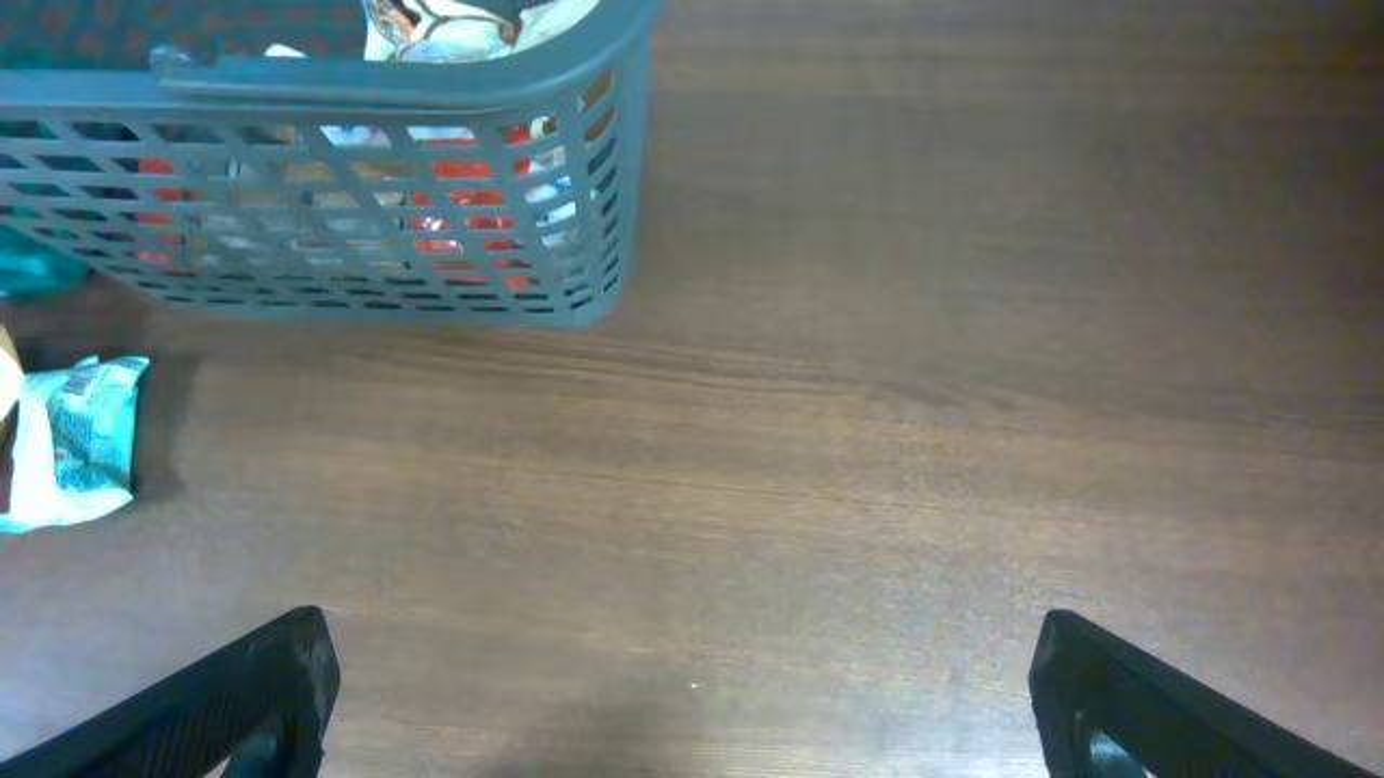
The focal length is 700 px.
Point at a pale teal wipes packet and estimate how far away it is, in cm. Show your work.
Pixel: (74, 431)
Edges: (63, 524), (84, 359)
Apparent size = sqrt((84 - 63)^2 + (524 - 359)^2) = 166 px
Physical size ≈ 11.1 cm
Distance = focal length * physical size / apparent size = 700 * 11.1 / 166 = 46.8 cm
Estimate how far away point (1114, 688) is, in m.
0.077
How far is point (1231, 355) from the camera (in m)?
0.490
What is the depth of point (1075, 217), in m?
0.536
